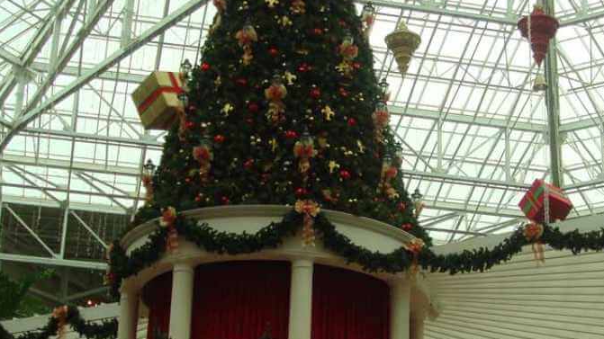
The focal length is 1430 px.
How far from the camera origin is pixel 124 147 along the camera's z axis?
45061mm

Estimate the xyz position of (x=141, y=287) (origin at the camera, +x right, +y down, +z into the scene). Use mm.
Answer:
(-2506, 1847, 22644)

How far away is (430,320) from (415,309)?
218 cm

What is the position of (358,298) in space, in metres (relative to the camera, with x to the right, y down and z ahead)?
(0.87, 1.99, 21.94)

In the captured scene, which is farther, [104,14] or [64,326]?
[104,14]

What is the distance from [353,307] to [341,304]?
0.77 ft

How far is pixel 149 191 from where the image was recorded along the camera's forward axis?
907 inches

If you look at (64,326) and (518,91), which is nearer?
(64,326)

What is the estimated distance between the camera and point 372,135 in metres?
22.5

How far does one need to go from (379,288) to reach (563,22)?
708 inches

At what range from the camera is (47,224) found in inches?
1874

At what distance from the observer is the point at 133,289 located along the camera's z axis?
22605mm

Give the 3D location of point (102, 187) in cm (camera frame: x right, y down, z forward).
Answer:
(-633, 57, 4583)

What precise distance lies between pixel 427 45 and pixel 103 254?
528 inches

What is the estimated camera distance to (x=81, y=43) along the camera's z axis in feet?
116

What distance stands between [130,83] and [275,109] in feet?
70.3

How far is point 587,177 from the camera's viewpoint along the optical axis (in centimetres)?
4809

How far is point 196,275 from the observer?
21.8 m

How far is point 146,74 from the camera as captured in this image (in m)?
42.4

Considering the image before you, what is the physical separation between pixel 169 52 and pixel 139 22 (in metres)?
2.03

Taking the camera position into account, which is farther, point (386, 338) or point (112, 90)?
point (112, 90)
